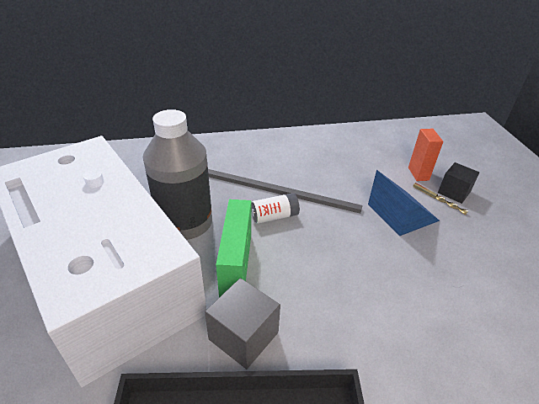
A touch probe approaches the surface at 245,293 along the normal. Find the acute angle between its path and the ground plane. ~90 deg.
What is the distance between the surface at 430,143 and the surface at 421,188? ~6 centimetres.
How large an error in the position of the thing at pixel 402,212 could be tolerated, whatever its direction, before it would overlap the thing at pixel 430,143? ~3 centimetres.
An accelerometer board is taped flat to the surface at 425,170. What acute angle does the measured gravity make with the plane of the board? ~0 deg.
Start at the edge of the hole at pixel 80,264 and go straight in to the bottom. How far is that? ~1 centimetre.
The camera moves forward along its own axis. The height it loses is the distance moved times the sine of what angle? ~41 deg.
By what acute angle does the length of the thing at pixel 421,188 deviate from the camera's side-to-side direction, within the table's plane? ~47 deg.
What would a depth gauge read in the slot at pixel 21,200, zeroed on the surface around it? ~1 centimetre.
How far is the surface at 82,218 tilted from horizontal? ~0 deg.
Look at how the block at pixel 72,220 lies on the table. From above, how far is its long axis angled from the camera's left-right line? ~53 deg.
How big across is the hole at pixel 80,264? ~2 centimetres.
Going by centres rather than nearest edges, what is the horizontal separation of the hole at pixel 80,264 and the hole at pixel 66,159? ~15 centimetres.
